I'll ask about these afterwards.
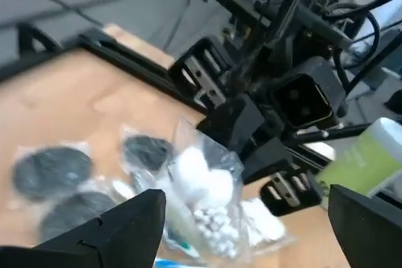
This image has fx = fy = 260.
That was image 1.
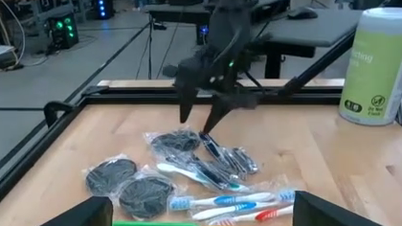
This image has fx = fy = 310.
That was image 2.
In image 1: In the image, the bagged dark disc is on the left.
